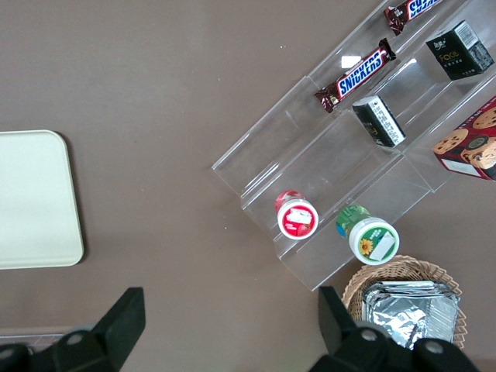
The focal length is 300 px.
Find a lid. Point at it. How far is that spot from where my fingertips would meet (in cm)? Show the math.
Where the fingertips would meet: at (232, 289), depth ≈ 15.5 cm
Lid: at (297, 215), depth ≈ 40.4 cm
Forward = object depth - fingertip depth = 40.4 - 15.5 = 24.9 cm
Right of the fingertips ≈ 7.1 cm
Down from the fingertips ≈ -1.5 cm
Straight-line distance = √(forward² + right² + down²) = √(24.9² + 7.1² + (-1.5)²) = 25.9 cm
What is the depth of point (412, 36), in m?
0.508
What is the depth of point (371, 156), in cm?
46.7
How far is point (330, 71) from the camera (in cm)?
53.3
